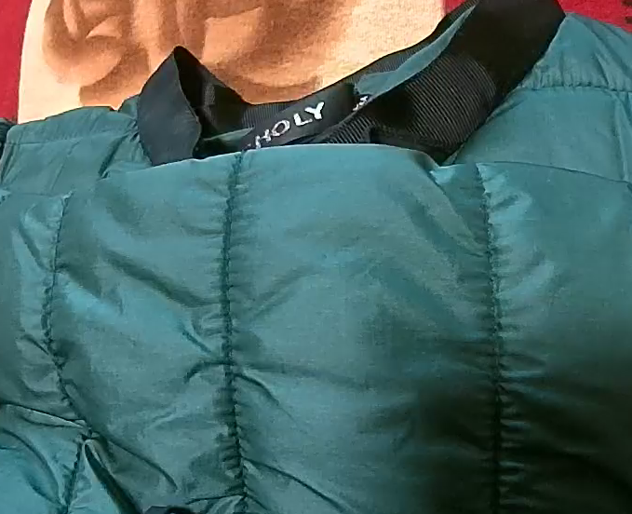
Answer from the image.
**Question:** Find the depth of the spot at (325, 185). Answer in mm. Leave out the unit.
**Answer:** 110

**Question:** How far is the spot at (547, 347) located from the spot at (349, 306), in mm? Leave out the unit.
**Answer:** 35

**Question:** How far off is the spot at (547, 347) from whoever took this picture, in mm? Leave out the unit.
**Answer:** 91

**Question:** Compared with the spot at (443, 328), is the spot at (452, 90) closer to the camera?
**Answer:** No

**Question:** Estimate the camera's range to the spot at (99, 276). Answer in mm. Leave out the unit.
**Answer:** 122

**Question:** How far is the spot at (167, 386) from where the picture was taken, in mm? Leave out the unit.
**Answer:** 110

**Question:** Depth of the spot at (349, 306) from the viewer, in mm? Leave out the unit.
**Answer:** 99

